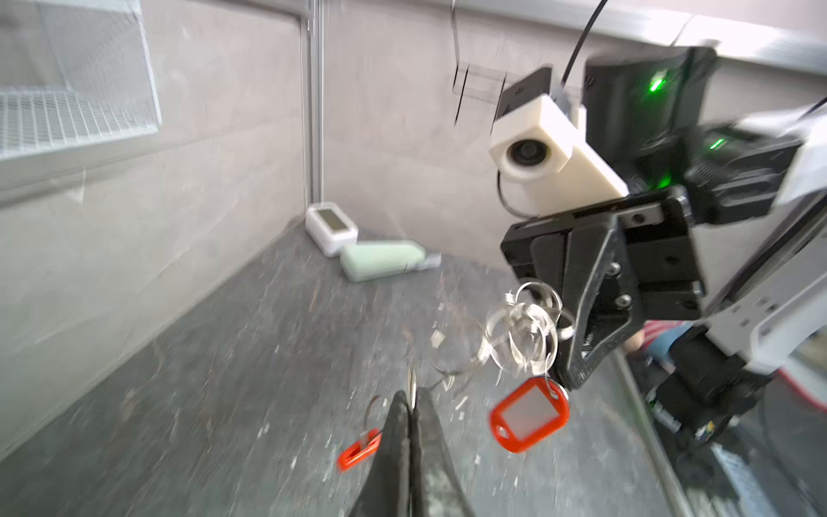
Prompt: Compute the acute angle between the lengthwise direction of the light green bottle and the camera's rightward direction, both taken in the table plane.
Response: About 22°

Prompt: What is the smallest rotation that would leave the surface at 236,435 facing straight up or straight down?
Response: About 0°

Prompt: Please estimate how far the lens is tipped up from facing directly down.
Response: About 55°

